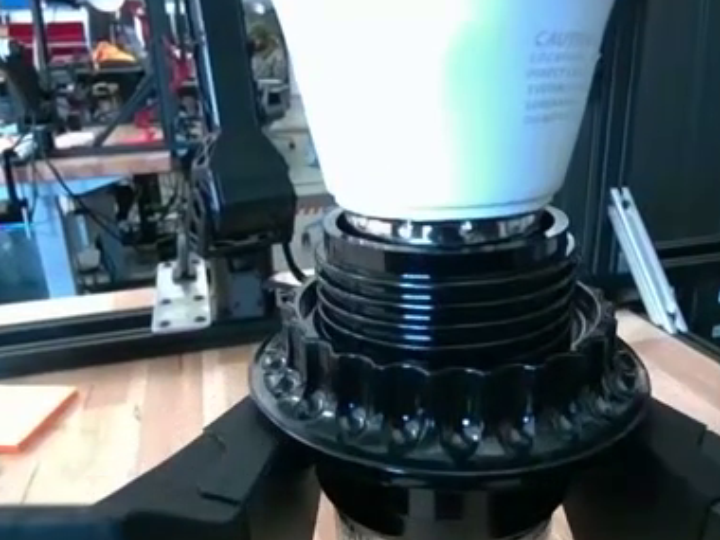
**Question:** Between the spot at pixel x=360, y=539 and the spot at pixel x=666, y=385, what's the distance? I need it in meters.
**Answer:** 0.448 meters

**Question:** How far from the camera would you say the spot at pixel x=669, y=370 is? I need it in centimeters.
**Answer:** 48.0 centimeters

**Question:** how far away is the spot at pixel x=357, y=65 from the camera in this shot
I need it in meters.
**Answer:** 0.064 meters

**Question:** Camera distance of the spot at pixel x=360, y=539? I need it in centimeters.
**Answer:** 8.1 centimeters

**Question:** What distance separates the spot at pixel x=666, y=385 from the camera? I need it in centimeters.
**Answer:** 45.8 centimeters

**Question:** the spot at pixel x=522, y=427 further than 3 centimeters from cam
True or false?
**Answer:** true

